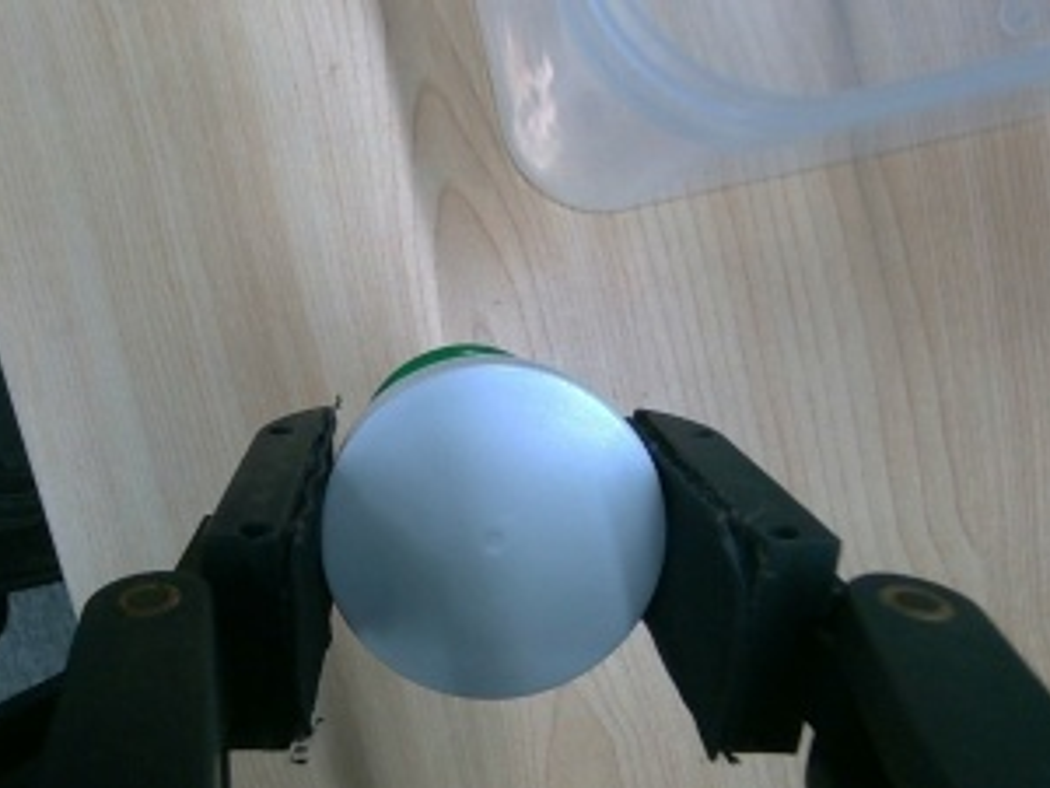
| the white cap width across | 38 millimeters |
